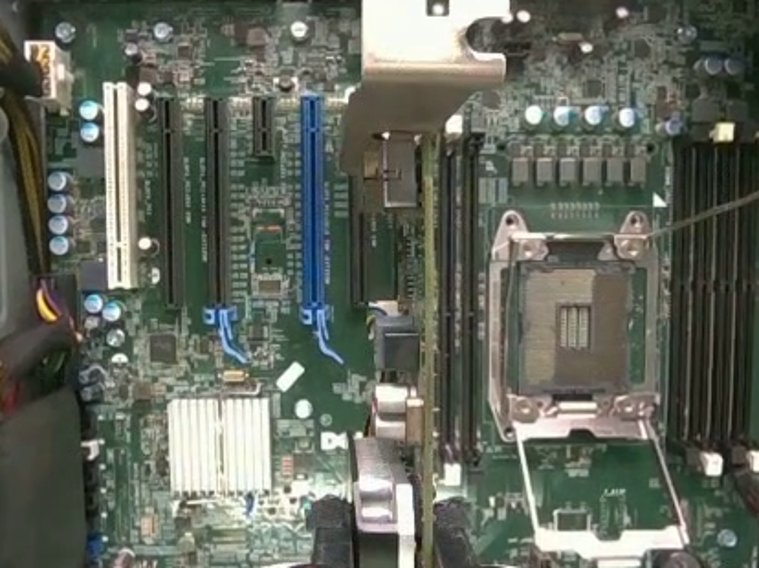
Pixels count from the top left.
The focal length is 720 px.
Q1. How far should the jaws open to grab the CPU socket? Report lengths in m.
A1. 0.076

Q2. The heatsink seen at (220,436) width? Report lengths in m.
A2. 0.044

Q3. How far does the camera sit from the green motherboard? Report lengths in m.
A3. 0.318

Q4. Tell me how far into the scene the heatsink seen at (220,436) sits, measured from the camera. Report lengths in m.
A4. 0.317

